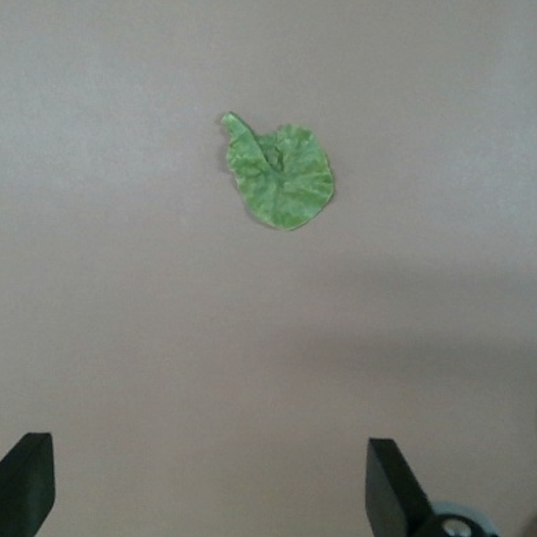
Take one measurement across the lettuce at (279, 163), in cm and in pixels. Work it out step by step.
Physical size ≈ 10.4 cm
Edges: (235, 181), (322, 147)
Size in the image = √((322 − 235)² + (181 − 147)²) = 93 px
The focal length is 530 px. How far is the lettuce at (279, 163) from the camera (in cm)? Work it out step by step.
Distance = focal length × physical size ÷ size in the image = 530 × 10.4 ÷ 93 = 59.3 cm
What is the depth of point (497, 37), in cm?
58.4
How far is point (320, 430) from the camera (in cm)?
64.4
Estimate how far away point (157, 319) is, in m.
0.629
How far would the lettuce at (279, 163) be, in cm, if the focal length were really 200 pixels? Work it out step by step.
Distance = focal length × physical size ÷ size in the image = 200 × 10.4 ÷ 93 = 22.4 cm
